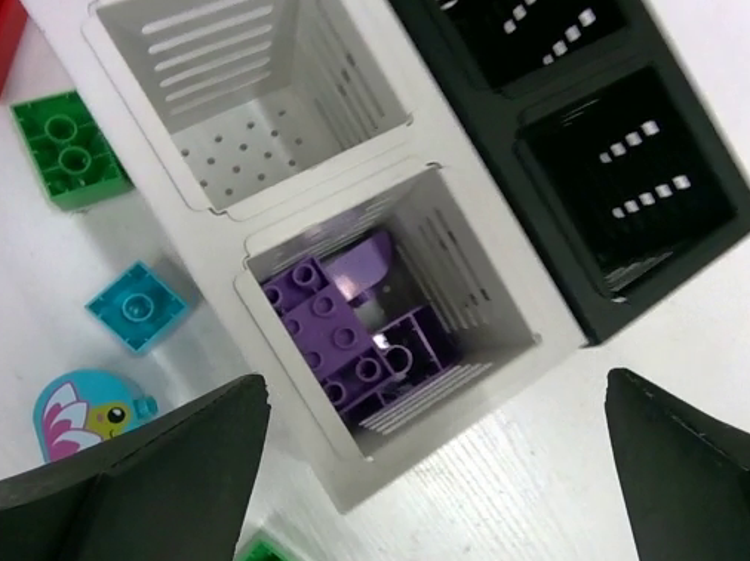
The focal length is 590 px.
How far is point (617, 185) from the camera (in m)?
0.314
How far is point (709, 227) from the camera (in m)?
0.260
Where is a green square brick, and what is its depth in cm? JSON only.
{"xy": [79, 170], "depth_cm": 28.3}
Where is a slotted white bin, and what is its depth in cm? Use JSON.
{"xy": [316, 120], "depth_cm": 30.0}
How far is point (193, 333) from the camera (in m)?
0.297
